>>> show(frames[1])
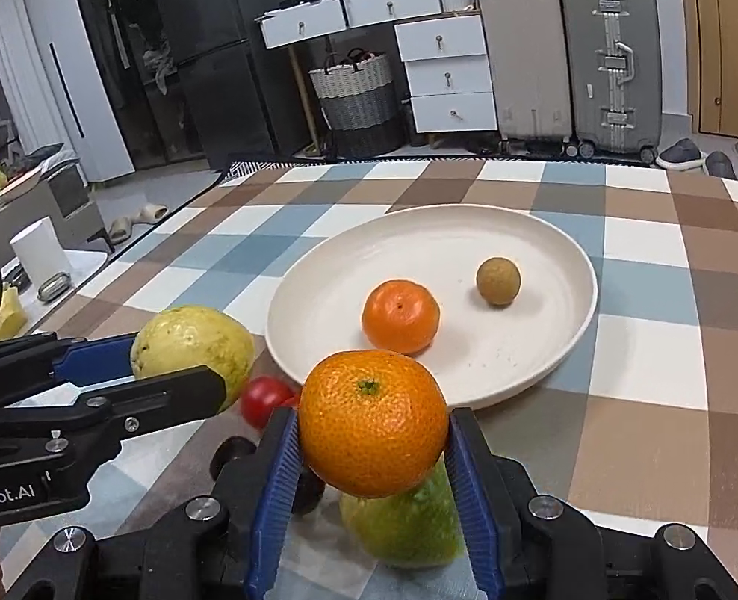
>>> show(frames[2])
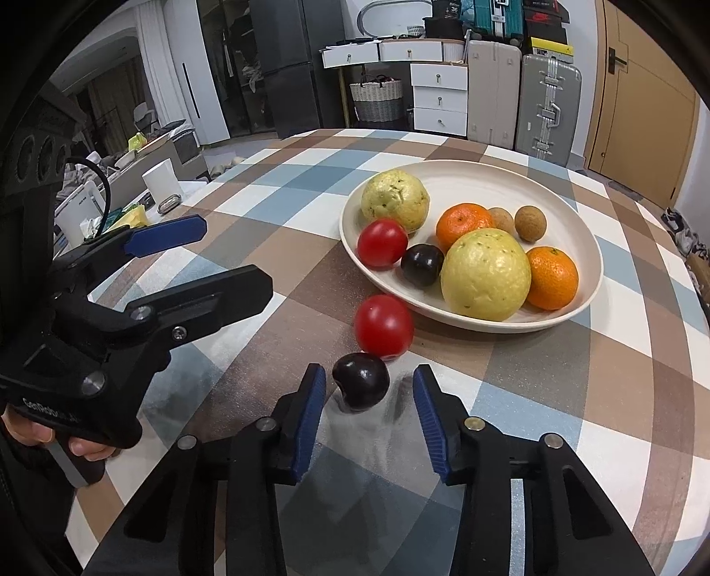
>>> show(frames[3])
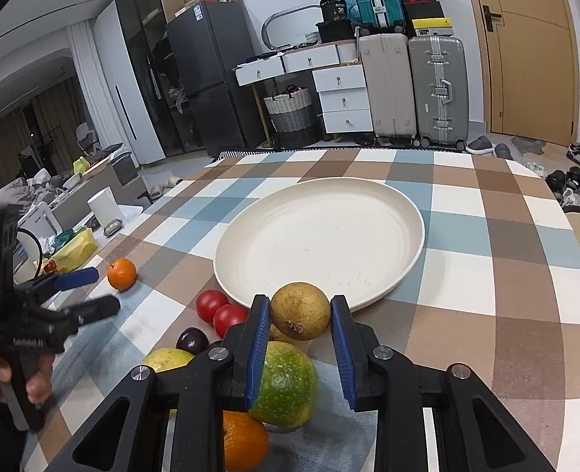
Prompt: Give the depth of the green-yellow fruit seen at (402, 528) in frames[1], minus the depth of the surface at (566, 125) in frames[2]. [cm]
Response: -79.1 centimeters

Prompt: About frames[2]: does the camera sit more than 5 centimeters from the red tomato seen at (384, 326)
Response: yes

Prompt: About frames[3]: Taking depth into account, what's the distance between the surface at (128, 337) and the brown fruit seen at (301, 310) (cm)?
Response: 21.6 centimeters

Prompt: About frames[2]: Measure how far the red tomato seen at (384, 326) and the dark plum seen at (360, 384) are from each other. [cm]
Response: 2.8 centimeters

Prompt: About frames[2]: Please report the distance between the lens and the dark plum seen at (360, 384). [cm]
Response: 11.4 centimeters

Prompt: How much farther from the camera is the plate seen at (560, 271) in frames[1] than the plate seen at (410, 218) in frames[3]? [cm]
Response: 4.6 centimeters

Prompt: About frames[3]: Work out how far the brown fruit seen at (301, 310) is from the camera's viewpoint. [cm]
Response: 10.6 centimeters

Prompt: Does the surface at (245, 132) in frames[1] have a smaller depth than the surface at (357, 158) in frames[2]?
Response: no

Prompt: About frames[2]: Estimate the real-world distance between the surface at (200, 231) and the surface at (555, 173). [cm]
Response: 41.8 centimeters

